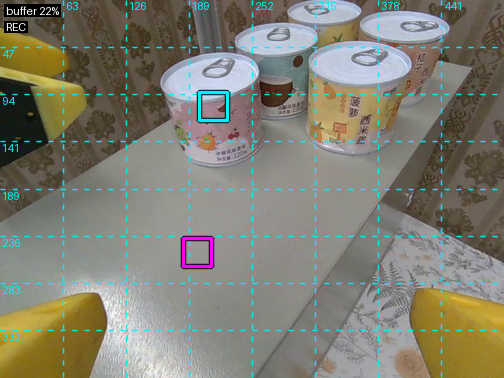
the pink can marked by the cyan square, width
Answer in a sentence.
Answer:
My estimate is 0.070 m.
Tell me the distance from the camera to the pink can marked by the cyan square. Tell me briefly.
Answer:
About 0.212 m.
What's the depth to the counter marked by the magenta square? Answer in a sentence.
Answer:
That's 0.195 m.
